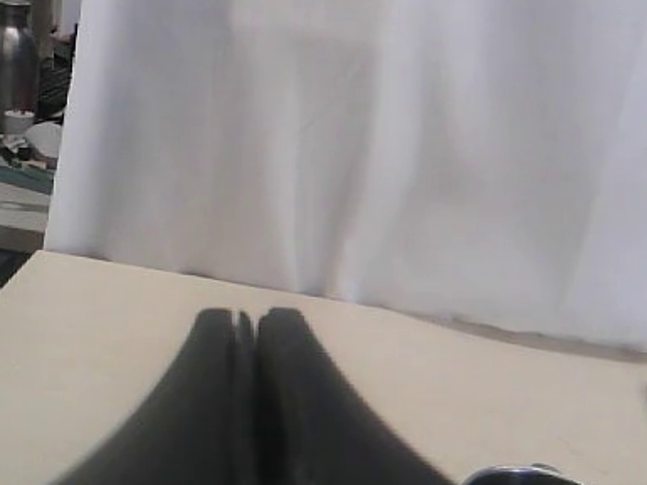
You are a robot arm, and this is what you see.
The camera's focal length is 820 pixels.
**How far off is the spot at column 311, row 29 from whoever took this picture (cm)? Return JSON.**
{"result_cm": 62.8}

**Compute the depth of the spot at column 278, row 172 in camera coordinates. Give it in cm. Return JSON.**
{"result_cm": 67.2}

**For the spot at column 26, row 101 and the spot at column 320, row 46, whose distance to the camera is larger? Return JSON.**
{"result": "spot at column 26, row 101"}

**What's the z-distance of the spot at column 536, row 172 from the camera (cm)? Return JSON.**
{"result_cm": 65.8}

